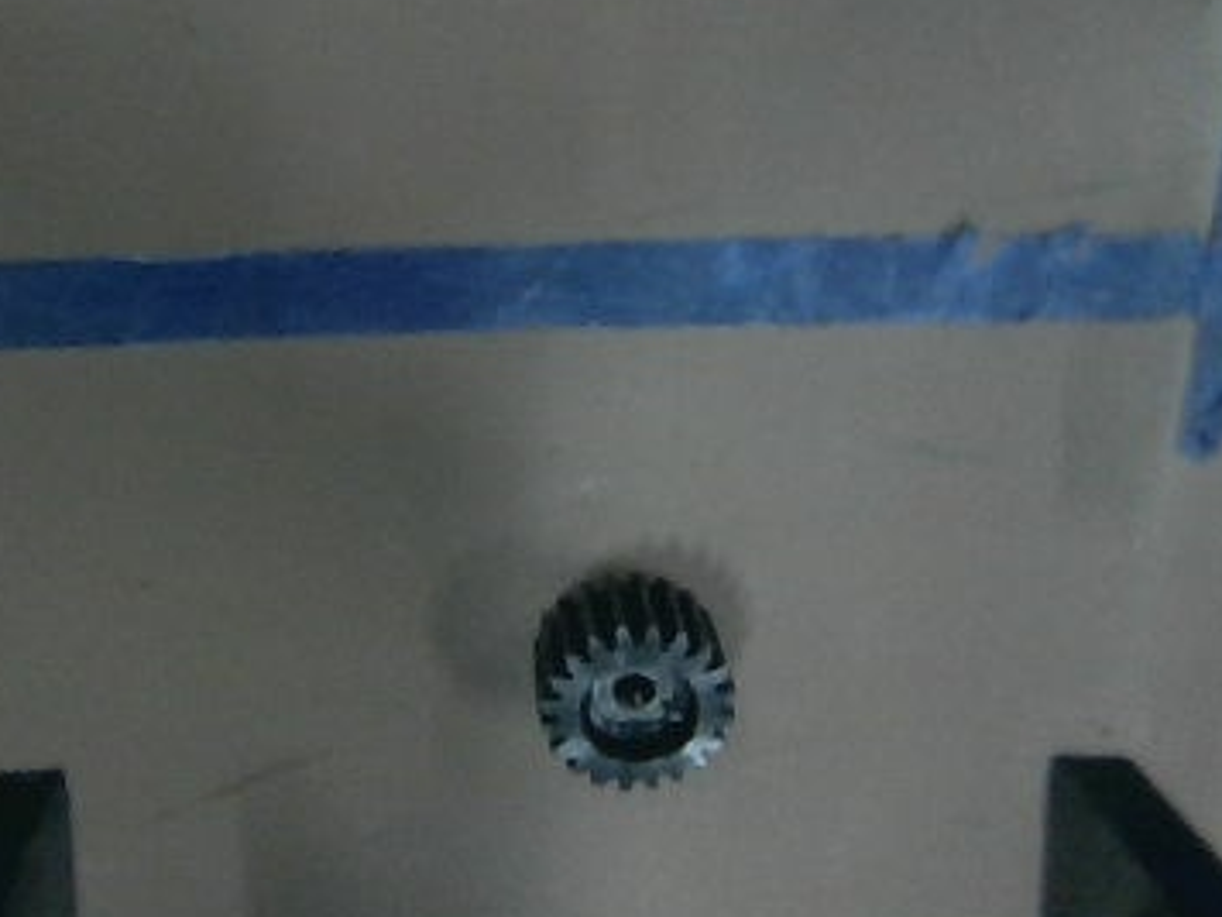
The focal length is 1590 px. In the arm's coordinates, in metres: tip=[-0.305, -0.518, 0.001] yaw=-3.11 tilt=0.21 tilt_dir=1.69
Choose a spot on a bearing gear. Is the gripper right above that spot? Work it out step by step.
Bearing gear: at (633, 668)
Spot straight below the gripper: (531, 677)
Gap right in the image ≈ 0.011 m
Gap up in the image ≈ 0.001 m
Image right, in the arm's axes = (cos(yaw), sin(yaw)) = (cos(-3.11), sin(-3.11)) = (-1.000, -0.032)
Image up, in the arm's axes = (-sin(yaw), cos(yaw)) = (0.032, -1.000)
Move = gap right · image right + gap up · image up = 0.011 · (-1.000, -0.032) + 0.001 · (0.032, -1.000) = (-0.011, -0.001) m
Target = tip + move = (-0.305, -0.518) + (-0.011, -0.001) = (-0.316, -0.519) m
Distance to move = √((-0.011)² + (-0.001)²) = 0.011 m
Lined up (within 0.02 m)? 0.011 < 0.02, so yes
